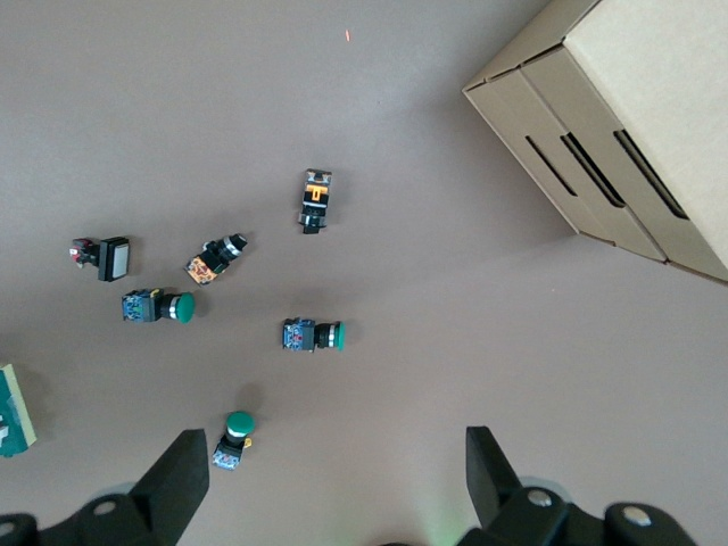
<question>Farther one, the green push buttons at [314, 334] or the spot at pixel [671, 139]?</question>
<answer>the green push buttons at [314, 334]</answer>
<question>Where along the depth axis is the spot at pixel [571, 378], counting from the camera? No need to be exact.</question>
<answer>25 in</answer>
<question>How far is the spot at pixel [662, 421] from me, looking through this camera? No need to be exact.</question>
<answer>26 in</answer>
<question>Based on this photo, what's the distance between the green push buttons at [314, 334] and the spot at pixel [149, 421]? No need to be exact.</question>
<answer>11 in</answer>
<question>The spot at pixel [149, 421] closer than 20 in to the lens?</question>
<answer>no</answer>
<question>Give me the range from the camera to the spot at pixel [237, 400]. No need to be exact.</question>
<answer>24 in</answer>
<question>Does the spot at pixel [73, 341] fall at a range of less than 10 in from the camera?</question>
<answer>no</answer>
